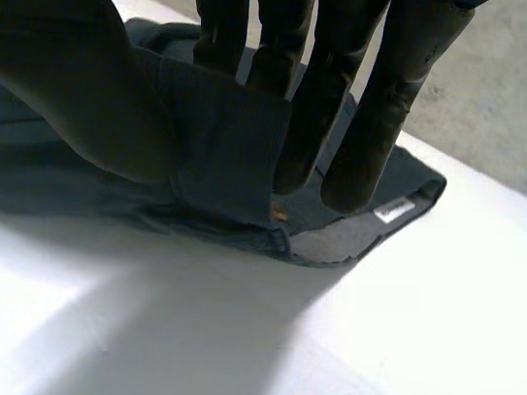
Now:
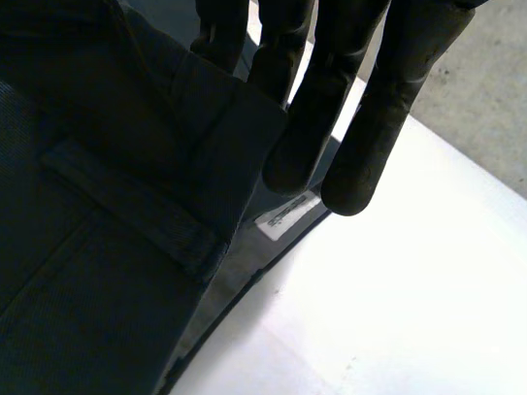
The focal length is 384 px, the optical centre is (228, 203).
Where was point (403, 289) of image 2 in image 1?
[422, 292]
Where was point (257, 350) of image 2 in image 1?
[297, 354]
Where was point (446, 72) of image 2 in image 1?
[436, 90]
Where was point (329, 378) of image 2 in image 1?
[364, 374]
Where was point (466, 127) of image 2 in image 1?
[463, 138]
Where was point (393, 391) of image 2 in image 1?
[425, 383]
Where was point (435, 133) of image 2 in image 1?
[434, 147]
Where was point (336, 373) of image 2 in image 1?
[370, 369]
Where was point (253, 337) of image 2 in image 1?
[292, 342]
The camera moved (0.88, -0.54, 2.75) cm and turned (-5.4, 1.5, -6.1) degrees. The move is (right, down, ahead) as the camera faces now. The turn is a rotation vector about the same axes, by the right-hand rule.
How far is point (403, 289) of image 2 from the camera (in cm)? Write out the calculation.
Match in image 1: (422, 292)
Lens distortion: small
Corrected for the turn = (422, 292) rotated by (5.4, -1.5, 6.1) degrees = (398, 273)
Disparity in y = 273 - 289 = -16 px
Pixels from centre = 273 - 203 = 70 px
Depth = (focal length · move down - pixels from centre · move ahead) / disparity = (384 · (-0.54) - 70 · 2.75) / (-16) = (-207.36 - 192.5) / (-16) = -399.86 / (-16) = 25.0 cm
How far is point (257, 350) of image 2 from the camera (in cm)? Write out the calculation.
Match in image 1: (297, 354)
Lens distortion: small
Corrected for the turn = (297, 354) rotated by (5.4, -1.5, 6.1) degrees = (271, 319)
Disparity in y = 319 - 350 = -31 px
Pixels from centre = 319 - 203 = 116 px
Depth = (focal length · move down - pixels from centre · move ahead) / disparity = (384 · (-0.54) - 116 · 2.75) / (-31) = (-207.36 - 319) / (-31) = -526.36 / (-31) = 17.0 cm
